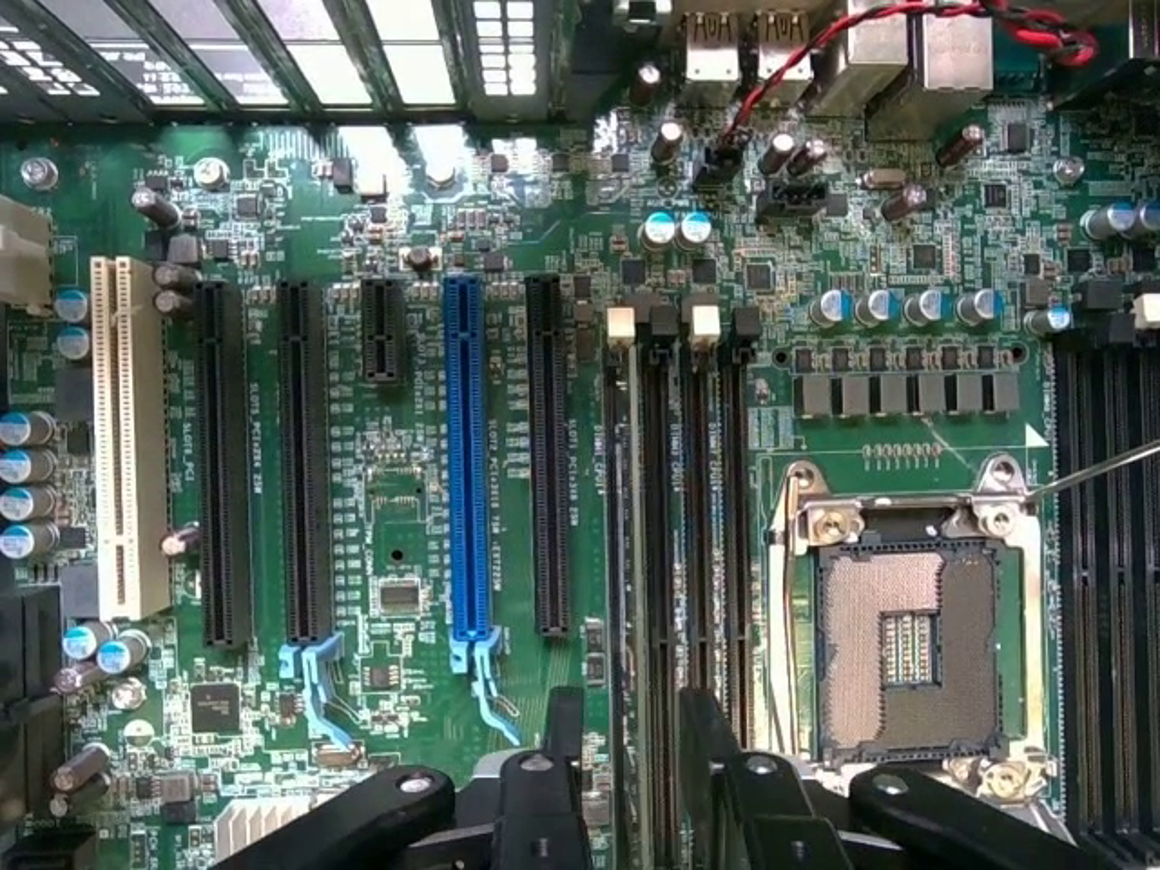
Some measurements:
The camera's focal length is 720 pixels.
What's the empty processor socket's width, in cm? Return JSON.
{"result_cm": 5}
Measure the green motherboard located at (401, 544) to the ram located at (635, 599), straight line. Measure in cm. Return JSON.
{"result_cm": 6}
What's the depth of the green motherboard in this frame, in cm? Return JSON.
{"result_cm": 19}
